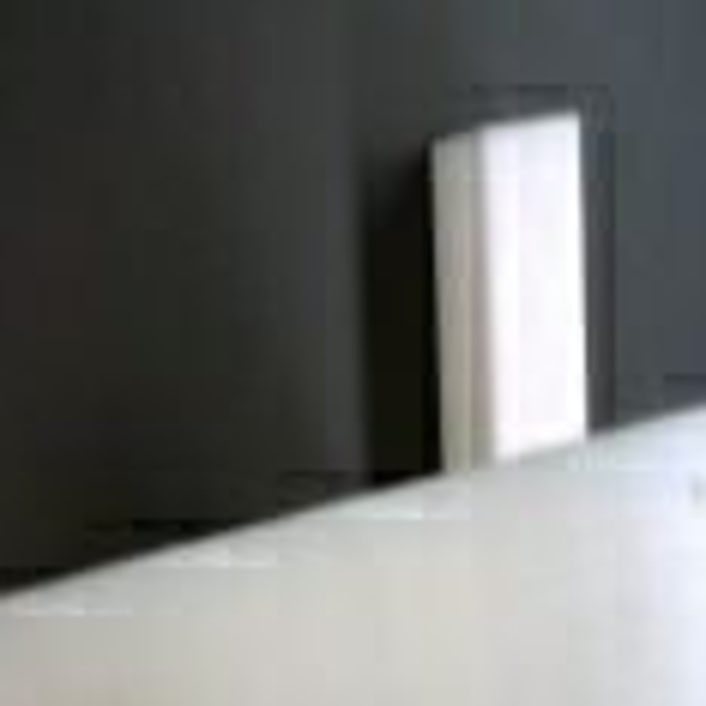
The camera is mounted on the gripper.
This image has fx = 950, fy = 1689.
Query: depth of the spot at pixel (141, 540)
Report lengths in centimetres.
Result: 21 cm, roughly.
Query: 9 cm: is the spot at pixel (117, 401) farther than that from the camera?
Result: yes
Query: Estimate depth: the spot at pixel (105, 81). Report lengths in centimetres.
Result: 21 cm or so.
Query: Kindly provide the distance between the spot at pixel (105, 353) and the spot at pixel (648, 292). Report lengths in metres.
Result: Around 0.13 m.
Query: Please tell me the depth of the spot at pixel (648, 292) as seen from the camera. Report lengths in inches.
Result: I'd say 10 in.
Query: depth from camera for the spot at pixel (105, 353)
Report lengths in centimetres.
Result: Roughly 21 cm.
